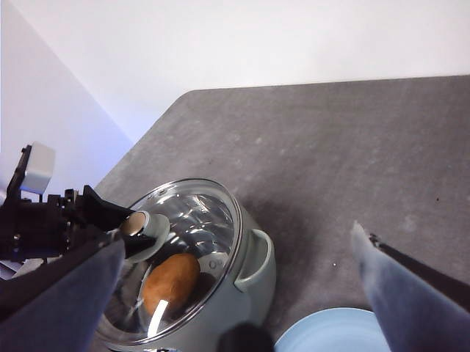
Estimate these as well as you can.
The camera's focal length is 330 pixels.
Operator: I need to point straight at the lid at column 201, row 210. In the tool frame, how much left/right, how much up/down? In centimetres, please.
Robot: 5.8 centimeters left, then 15.9 centimeters down
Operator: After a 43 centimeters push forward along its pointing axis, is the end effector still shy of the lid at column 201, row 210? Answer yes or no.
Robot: No
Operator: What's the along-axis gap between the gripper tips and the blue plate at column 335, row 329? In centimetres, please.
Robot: 18.6 centimeters
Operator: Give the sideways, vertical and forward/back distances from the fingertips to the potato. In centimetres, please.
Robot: 9.1 centimeters left, then 21.6 centimeters down, then 23.8 centimeters forward
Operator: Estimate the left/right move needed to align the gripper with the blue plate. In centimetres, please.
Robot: 11.3 centimeters right
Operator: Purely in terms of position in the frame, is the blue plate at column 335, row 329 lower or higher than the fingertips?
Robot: Lower
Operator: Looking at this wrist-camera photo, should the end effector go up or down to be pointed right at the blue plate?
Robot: Down
